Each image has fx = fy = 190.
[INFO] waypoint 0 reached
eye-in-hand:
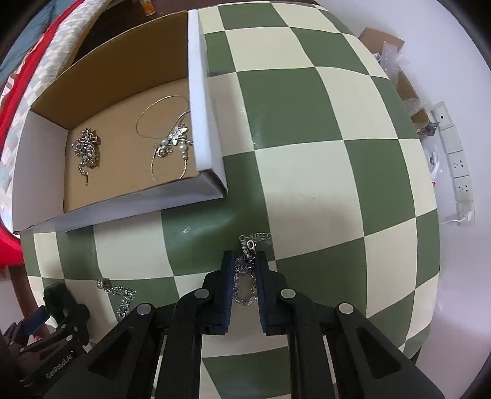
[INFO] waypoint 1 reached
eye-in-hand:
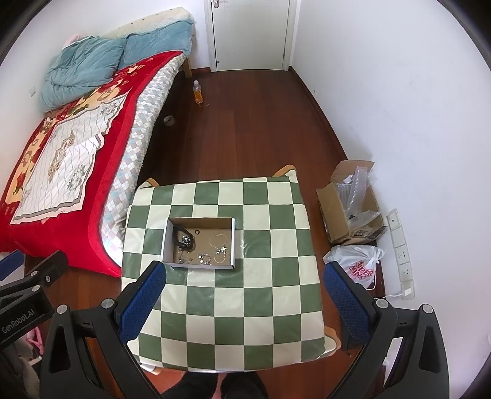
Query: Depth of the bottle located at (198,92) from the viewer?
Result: 138.9 centimeters.
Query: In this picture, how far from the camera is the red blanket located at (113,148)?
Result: Its depth is about 62.4 centimeters.
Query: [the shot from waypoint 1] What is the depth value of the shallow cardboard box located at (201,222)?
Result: 49.7 centimeters, roughly.
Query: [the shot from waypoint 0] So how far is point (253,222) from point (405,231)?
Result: Close to 14.6 centimeters.
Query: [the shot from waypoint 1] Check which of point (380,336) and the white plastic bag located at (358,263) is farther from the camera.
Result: The white plastic bag located at (358,263), I'd say.
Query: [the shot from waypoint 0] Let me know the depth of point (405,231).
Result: Around 12.9 centimeters.
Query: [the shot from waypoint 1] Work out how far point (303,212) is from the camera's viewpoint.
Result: Approximately 55.7 centimeters.
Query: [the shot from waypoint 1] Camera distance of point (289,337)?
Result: 40.1 centimeters from the camera.
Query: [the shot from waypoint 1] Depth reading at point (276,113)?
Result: Estimated at 144.0 centimeters.
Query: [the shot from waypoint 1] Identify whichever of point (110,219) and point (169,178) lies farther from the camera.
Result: Point (169,178), it's more distant.
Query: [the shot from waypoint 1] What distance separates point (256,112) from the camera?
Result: 143.5 centimeters, roughly.
